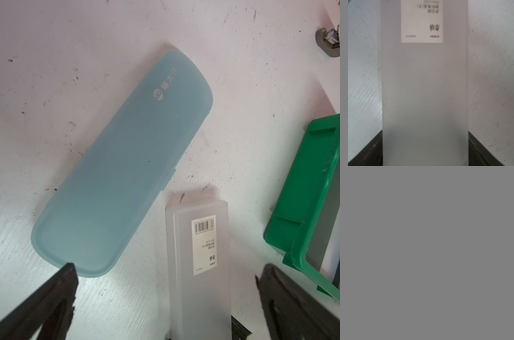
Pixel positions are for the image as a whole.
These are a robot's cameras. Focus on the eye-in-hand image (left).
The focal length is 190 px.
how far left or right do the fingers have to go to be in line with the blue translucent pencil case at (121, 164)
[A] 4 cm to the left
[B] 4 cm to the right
A
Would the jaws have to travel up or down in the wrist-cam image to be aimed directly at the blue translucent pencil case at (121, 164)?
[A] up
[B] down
A
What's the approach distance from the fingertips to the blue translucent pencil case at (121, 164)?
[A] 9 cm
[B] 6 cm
A
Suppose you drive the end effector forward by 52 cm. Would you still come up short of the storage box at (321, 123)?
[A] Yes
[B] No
B
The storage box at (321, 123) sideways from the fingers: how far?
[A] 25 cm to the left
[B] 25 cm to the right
B
